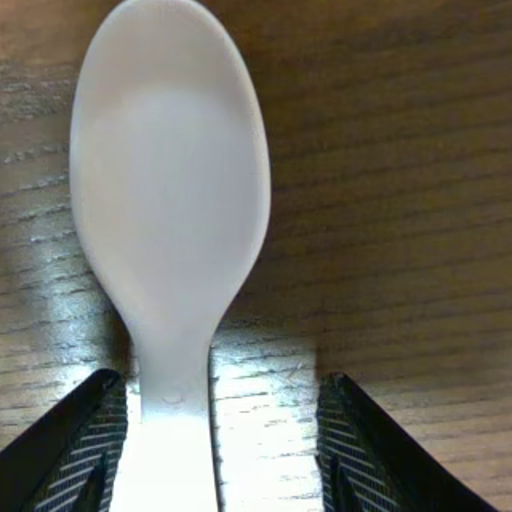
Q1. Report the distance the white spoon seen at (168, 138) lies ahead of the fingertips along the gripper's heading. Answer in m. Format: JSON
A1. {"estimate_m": 0.014}

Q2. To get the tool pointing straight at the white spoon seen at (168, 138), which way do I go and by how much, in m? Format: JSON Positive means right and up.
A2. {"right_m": -0.009, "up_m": 0.047}

